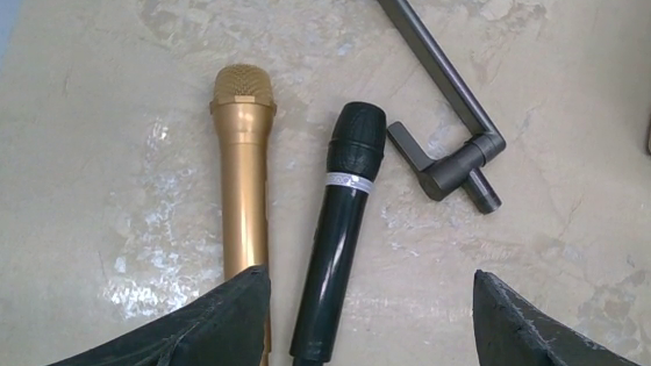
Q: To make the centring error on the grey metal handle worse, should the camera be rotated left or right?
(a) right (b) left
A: (b) left
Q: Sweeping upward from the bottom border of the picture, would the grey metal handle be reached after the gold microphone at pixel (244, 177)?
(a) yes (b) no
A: (a) yes
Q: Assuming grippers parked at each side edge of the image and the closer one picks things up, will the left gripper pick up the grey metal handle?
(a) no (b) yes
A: (a) no
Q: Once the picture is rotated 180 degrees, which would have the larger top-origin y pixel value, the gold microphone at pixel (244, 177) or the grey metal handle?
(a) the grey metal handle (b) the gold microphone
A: (a) the grey metal handle
